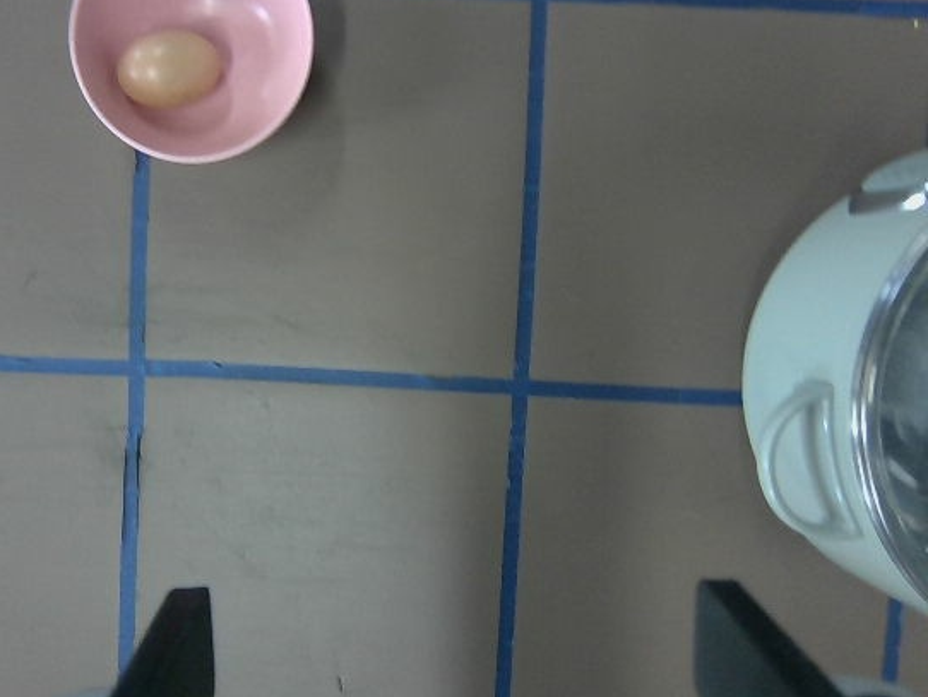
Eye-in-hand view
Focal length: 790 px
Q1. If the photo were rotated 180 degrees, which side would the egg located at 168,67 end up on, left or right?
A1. Right

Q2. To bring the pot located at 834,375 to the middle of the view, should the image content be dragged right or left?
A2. Left

